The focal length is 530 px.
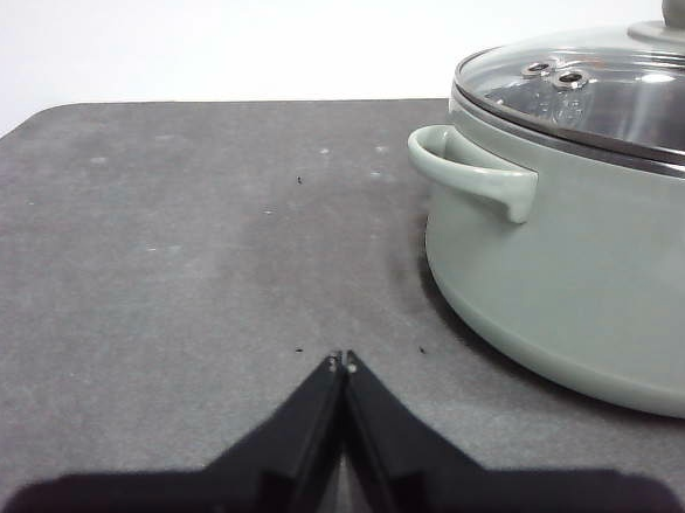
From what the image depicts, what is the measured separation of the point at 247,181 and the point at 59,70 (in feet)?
1.283

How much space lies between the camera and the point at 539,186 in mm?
225

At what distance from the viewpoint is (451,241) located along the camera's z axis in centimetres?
29.4

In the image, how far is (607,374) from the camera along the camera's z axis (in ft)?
0.789

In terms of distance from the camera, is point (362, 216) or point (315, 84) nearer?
point (362, 216)

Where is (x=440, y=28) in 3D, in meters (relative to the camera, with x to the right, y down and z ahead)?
(0.133, -0.311, 0.729)

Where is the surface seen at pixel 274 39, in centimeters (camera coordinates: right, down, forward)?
(-9.2, -29.3, 72.0)

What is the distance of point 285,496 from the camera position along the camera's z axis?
67mm

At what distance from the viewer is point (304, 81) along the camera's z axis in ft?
2.468

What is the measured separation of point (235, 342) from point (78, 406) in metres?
0.086

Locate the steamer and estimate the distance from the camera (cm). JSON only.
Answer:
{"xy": [579, 261], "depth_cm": 22.6}

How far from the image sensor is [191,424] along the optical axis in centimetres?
26.1

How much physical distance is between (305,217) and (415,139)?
0.204 metres

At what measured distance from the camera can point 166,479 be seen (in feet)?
0.185

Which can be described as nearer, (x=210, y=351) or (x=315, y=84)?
(x=210, y=351)

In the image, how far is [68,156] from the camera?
567 mm

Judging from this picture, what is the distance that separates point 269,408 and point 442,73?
24.55 inches

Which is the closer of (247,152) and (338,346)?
(338,346)
